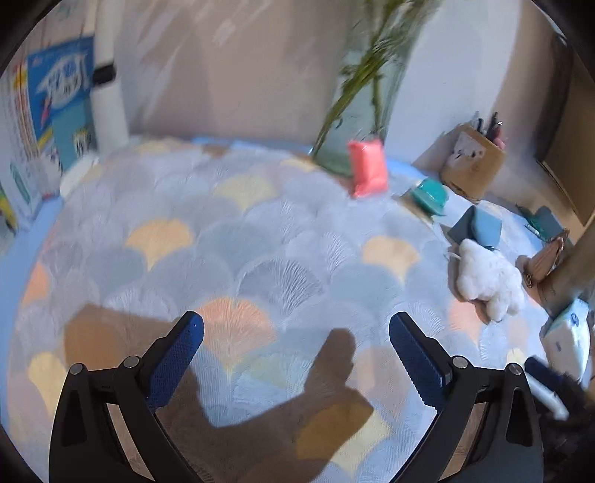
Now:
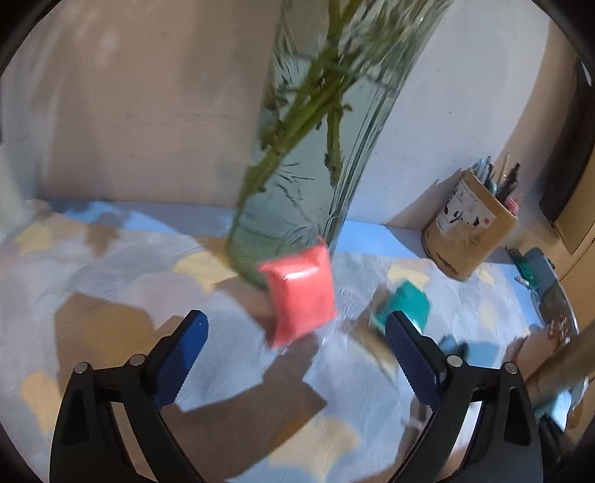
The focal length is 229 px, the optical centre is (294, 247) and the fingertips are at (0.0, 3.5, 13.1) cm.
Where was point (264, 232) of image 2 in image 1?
[338, 152]
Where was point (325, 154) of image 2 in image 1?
[372, 98]
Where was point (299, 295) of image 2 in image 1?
[369, 161]
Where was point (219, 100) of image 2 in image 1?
[305, 71]
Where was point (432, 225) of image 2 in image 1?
[445, 165]
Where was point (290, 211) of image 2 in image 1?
[353, 135]
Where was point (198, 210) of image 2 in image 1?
[285, 142]
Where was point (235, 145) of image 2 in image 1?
[315, 98]
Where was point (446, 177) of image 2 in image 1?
[449, 129]
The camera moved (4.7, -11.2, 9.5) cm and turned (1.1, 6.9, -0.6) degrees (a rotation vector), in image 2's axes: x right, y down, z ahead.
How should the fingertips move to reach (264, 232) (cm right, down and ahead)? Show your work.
Match in image 1: (338, 152)
Lens distortion: too large to triangulate
Estimated depth ≈ 16.8 cm
Right of the camera = (x - centre x) × depth / focal length = (264 - 294) × 16.8 / 229 = -2.2 cm
Down from the camera = (y - centre y) × depth / focal length = (232 - 247) × 16.8 / 229 = -1.1 cm
From the fingertips = (right, down, depth) - fingertips = (-2.2, -1.1, 16.8) - (0.0, 3.5, 13.1) = (-2.2, -4.6, 3.7) cm
Between the fingers? no
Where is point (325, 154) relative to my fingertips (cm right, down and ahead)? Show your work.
Match in image 1: (372, 98)
Lens distortion: too large to triangulate
Estimated depth ≈ 14.1 cm
Right of the camera ≈ 2.1 cm
Down from the camera ≈ -6.2 cm
From the fingertips = (right, down, depth) - fingertips = (2.1, -6.2, 14.1) - (0.0, 3.5, 13.1) = (2.1, -9.7, 1.0) cm
Between the fingers? no
